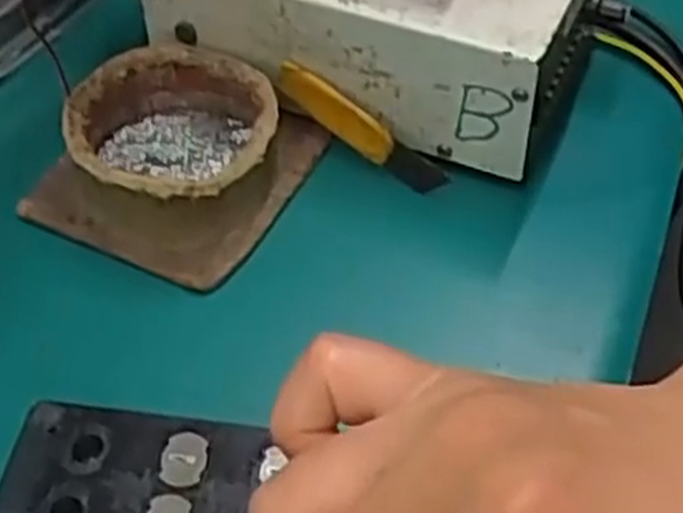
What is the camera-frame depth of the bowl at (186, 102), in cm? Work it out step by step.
Edges: (62, 120), (278, 120)
True size parallel to the image plane ≈ 8.7 cm
Apparent size = 278 − 62 = 216 px
Focal length ≈ 1010 px
Depth = focal length × true size ÷ apparent size = 1010 × 8.7 ÷ 216 = 40.7 cm
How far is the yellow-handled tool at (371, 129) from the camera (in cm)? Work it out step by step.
Edges: (280, 69), (438, 188)
True size parallel to the image plane ≈ 8.2 cm
Apparent size = √((438 − 280)² + (188 − 69)²) = 198 px
Depth = focal length × true size ÷ apparent size = 1010 × 8.2 ÷ 198 = 41.8 cm
